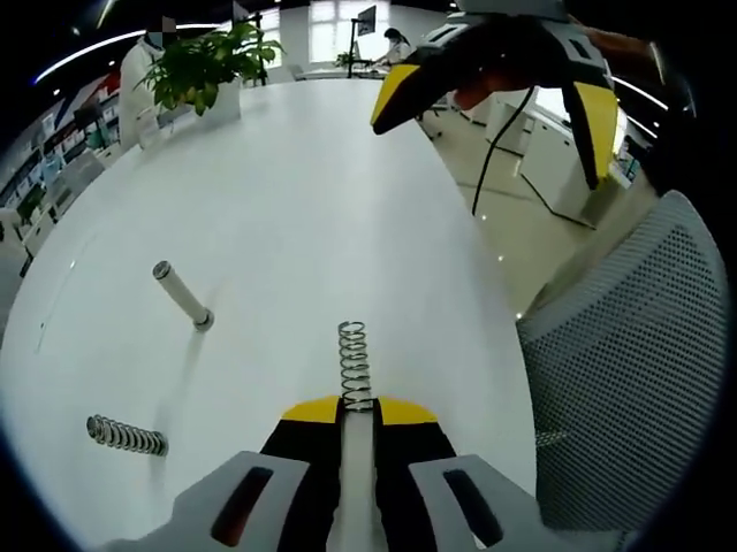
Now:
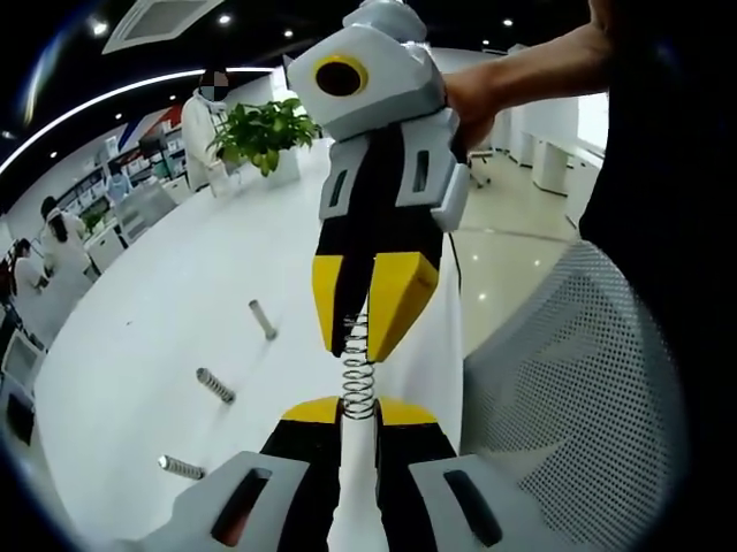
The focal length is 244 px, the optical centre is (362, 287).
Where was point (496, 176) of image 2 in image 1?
[448, 130]
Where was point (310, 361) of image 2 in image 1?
[276, 367]
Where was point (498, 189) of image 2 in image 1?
[449, 142]
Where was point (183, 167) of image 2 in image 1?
[118, 134]
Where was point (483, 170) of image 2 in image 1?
[434, 123]
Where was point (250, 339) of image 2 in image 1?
[171, 333]
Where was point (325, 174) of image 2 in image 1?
[271, 110]
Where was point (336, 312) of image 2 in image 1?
moved
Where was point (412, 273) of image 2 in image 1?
moved
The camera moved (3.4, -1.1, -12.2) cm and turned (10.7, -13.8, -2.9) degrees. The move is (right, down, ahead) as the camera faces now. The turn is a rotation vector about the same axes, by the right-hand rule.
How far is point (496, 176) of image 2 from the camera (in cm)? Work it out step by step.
In image 1: (448, 130)
Lens distortion: too large to triangulate
Depth ≈ 300.3 cm
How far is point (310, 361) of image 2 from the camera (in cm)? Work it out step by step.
In image 1: (276, 367)
Lens distortion: too large to triangulate
Depth ≈ 25.2 cm
